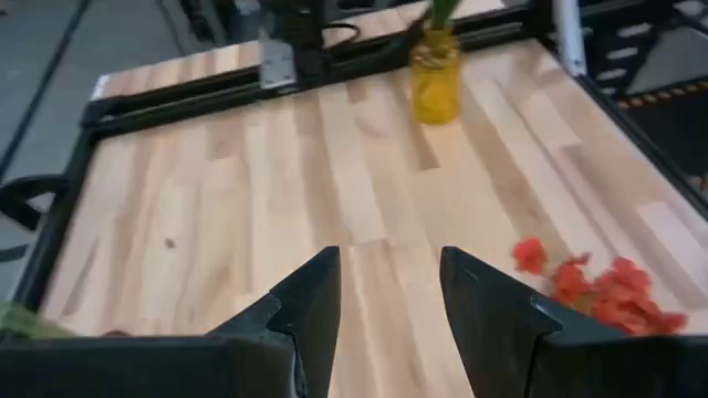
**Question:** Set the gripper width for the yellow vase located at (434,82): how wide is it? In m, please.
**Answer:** 0.059

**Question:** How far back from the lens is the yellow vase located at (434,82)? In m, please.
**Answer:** 0.448

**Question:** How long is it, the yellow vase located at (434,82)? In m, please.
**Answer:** 0.118

